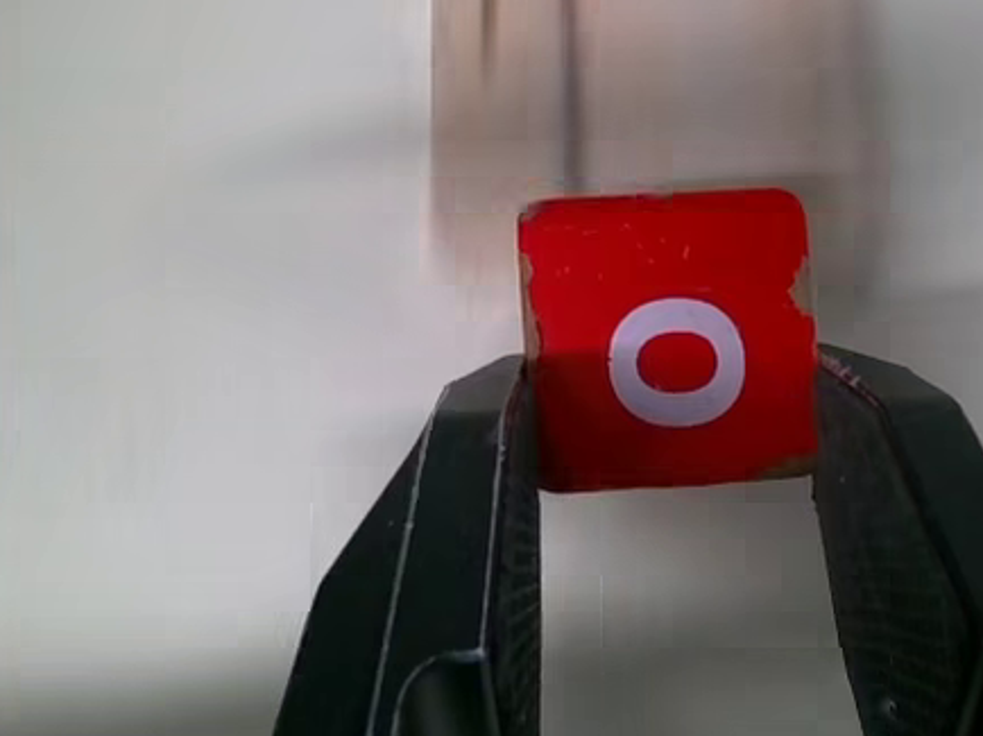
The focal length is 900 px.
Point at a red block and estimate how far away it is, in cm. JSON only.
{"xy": [669, 320], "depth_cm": 9.6}
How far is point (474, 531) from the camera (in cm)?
6.6
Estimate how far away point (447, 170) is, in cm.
13.9
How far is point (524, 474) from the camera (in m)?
0.082
